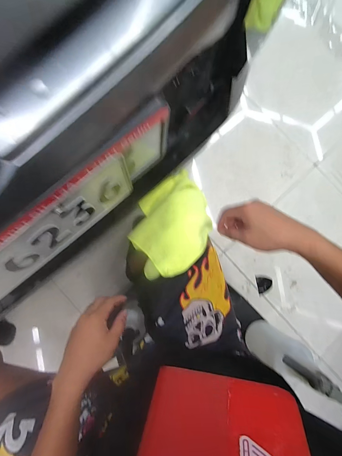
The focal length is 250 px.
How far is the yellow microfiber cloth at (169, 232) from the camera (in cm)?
54.6
